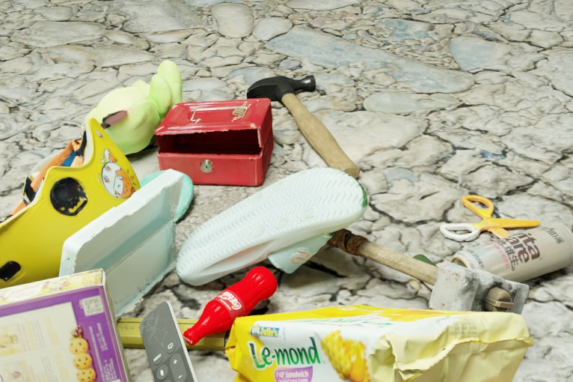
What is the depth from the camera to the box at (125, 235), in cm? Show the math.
Edge pixels: (66, 275), (172, 170)
Physical size across the view: about 16.0 cm
Size in the image = sqrt((172 - 66)^2 + (275 - 170)^2) = 149 px
Focal length: about 690 px
Distance = focal length * physical size / size in the image = 690 * 16.0 / 149 = 74.1 cm
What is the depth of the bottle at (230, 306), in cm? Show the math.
Edge pixels: (186, 342), (273, 272)
Physical size across the view: about 11.8 cm
Size in the image = sqrt((273 - 186)^2 + (342 - 272)^2) = 112 px
Distance = focal length * physical size / size in the image = 690 * 11.8 / 112 = 72.7 cm
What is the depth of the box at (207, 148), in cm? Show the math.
Edge pixels: (156, 142), (273, 142)
Physical size across the view: about 17.2 cm
Size in the image = 273 - 156 = 117 px
Distance = focal length * physical size / size in the image = 690 * 17.2 / 117 = 101.4 cm
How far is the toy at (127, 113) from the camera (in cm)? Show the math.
Edge pixels: (173, 61), (113, 141)
Physical size across the view: about 15.2 cm
Size in the image = sqrt((173 - 113)^2 + (141 - 61)^2) = 100 px
Distance = focal length * physical size / size in the image = 690 * 15.2 / 100 = 104.9 cm
